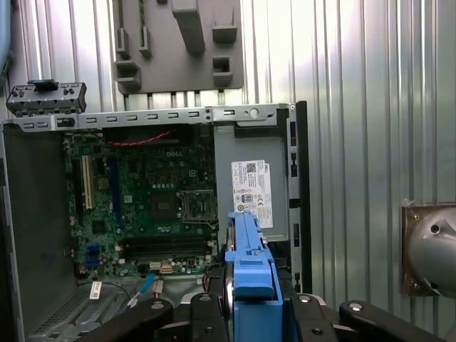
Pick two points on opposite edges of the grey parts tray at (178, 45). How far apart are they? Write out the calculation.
Physical span ~ 19.9 cm
Edges: (115, 47), (241, 47)
Span in pixels = 241 - 115 = 126 px
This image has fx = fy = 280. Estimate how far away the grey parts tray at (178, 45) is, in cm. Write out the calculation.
Distance = focal length * physical span / span in pixels = 280 * 19.9 / 126 = 44.2 cm
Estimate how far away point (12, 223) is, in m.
0.314
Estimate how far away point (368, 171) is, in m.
0.476
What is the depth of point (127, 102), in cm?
47.0
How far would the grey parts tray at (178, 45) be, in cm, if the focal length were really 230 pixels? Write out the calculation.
Distance = focal length * physical span / span in pixels = 230 * 19.9 / 126 = 36.3 cm
